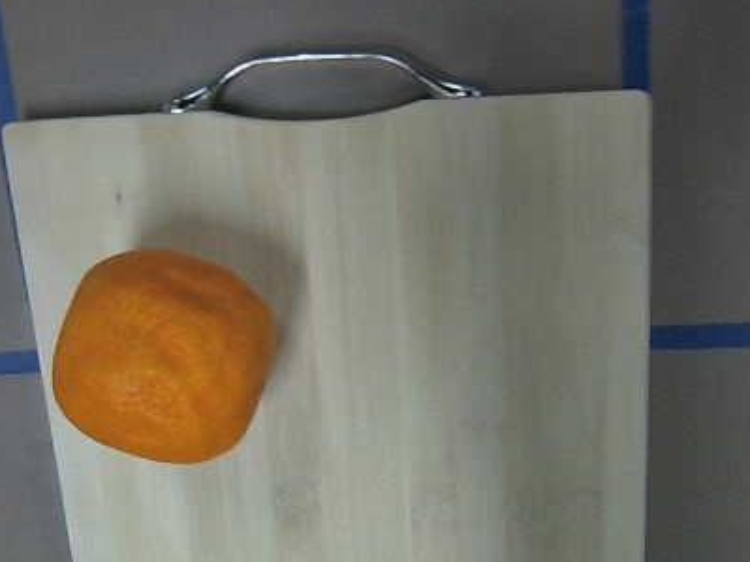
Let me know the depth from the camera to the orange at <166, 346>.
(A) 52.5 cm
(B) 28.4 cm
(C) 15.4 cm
(B) 28.4 cm
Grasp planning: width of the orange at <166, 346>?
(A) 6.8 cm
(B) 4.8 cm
(A) 6.8 cm
